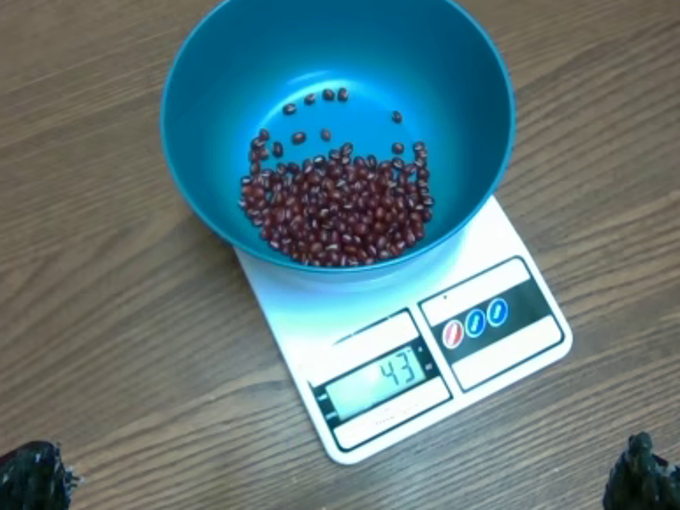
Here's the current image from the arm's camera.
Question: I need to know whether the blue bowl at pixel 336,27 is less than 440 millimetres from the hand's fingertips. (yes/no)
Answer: Yes.

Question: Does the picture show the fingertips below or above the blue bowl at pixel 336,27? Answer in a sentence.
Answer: In the picture, the fingertips are below the blue bowl at pixel 336,27.

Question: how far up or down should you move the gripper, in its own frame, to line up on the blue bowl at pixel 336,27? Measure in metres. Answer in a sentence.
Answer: In the gripper frame, the vertical correction needed to align with the blue bowl at pixel 336,27 is 0.055 metres up.

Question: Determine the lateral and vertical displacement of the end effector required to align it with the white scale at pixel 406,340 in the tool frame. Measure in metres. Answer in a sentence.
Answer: The in-plane displacement from the gripper axis to the white scale at pixel 406,340 amounts to 0.035 metres to the right and 0.101 metres down.

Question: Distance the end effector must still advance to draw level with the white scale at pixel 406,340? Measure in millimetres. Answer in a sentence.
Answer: In the pointing direction, the distance still to close between the jaws and the white scale at pixel 406,340 is 199 millimetres.

